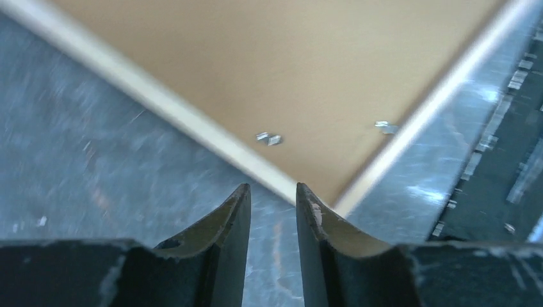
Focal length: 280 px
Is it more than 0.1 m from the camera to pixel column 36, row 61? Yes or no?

yes

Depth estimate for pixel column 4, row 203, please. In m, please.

0.244

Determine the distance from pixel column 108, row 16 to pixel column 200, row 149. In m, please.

0.126

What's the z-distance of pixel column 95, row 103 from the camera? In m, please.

0.231

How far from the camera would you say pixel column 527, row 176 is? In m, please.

0.294

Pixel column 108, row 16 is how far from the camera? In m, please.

0.214

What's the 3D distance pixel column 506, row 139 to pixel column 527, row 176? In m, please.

0.051

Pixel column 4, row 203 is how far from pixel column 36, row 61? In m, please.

0.131

